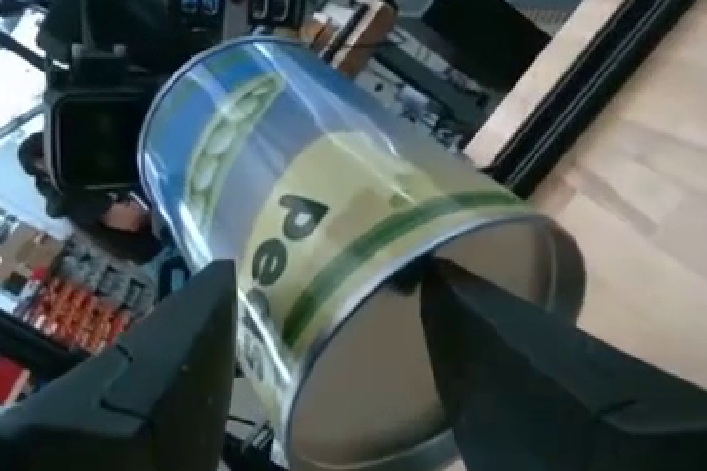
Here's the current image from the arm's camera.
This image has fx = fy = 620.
is it lined up with the can within 3.5 cm or not
Write 1 for yes and 0 for no.
=> 1
How far past the fingertips, in the pointing direction, is the can?
=> 1.5 cm.
